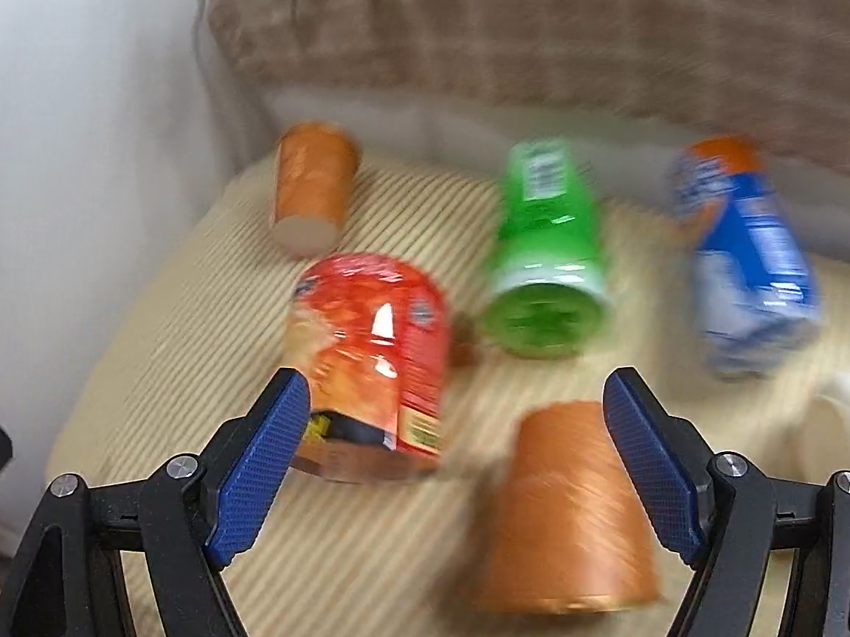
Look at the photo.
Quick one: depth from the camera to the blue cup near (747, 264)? 17.2 centimeters or so.
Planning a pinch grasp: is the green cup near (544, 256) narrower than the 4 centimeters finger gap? no
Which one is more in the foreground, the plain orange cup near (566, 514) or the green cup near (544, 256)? The plain orange cup is closer to the camera.
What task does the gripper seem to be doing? Reaching to pick up a container
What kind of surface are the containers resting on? A cream-coloured, ribbed surface
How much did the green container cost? Can't tell from the photo
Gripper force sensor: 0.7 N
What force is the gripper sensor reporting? The gripper force sensor reports 0.7 N.
